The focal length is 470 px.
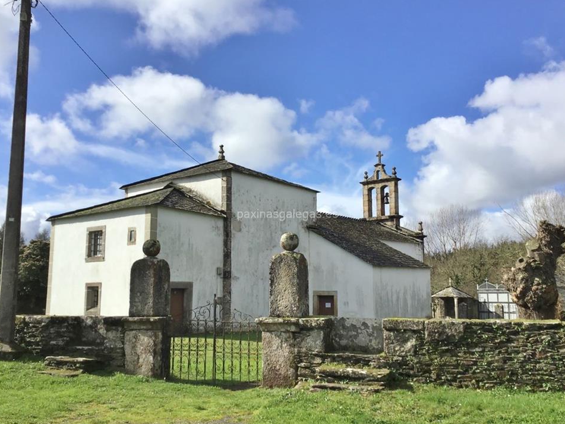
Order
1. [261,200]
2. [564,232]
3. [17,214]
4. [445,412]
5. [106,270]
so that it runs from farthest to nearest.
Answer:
[261,200]
[106,270]
[17,214]
[564,232]
[445,412]

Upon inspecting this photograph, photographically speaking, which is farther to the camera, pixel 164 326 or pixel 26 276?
pixel 26 276

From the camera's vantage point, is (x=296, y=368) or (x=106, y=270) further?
(x=106, y=270)

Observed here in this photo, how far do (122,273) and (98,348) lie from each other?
8.90 m

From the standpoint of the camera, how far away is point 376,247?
26.8 metres

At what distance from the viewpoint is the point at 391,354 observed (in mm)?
7366

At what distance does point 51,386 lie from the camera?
8.12m

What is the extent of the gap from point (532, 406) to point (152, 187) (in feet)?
65.9

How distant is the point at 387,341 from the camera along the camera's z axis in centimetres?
745

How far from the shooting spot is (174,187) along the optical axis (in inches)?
861

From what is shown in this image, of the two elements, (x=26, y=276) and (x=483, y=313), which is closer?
(x=26, y=276)

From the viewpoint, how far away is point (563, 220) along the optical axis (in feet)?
67.6

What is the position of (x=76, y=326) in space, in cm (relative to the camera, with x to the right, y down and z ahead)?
(-428, 238, 975)

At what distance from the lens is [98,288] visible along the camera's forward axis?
1867 centimetres

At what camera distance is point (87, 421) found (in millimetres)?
6186

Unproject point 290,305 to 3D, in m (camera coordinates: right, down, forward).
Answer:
(0.14, 1.64, 8.20)

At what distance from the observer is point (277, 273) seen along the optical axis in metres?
8.40

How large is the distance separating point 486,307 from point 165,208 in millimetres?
24949

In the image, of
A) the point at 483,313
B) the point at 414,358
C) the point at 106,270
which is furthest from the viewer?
the point at 483,313

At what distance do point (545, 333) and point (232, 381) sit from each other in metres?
5.39

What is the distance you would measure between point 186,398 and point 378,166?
27.0 metres

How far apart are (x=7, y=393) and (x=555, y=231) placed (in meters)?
9.96

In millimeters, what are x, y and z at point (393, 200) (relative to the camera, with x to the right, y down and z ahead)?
(7954, -850, 33609)
